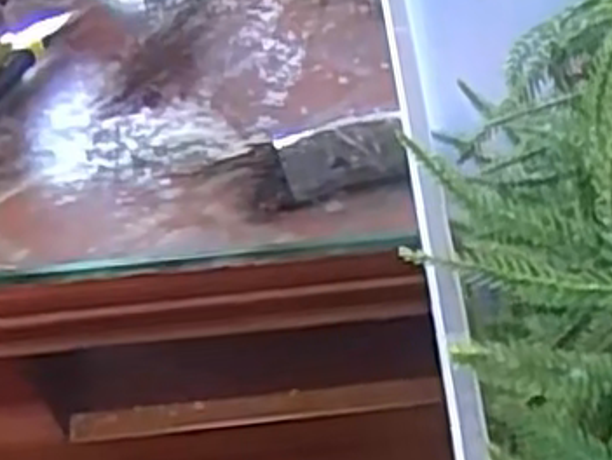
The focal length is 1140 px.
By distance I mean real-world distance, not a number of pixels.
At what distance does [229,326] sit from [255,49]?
220 millimetres

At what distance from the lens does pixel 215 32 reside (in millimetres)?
770

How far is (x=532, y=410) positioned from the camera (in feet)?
1.135

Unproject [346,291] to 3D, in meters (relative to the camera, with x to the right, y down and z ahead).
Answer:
(0.020, 0.032, 0.588)

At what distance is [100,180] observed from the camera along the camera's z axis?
615mm

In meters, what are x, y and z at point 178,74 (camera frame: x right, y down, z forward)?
(-0.079, -0.096, 0.701)

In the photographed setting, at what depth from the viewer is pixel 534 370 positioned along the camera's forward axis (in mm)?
321

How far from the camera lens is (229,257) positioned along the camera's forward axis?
56.0cm

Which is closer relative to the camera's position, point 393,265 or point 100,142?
point 393,265

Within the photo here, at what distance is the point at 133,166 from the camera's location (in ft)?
2.058

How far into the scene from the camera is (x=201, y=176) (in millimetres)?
612

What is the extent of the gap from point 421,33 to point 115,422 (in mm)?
295

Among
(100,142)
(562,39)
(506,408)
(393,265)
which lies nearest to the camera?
(506,408)

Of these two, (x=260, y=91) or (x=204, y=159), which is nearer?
(x=204, y=159)

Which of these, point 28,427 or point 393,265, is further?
point 28,427

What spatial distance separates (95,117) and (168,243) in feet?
0.449

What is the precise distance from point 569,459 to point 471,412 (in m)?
0.041

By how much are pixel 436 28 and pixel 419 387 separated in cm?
24.1

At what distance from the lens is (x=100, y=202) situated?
1.954 ft

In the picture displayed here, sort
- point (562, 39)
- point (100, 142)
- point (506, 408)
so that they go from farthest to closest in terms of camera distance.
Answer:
point (100, 142) → point (562, 39) → point (506, 408)

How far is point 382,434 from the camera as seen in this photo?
677 mm

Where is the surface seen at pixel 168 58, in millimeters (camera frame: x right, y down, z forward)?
(-88, -109, 720)

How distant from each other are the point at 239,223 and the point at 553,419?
10.68 inches
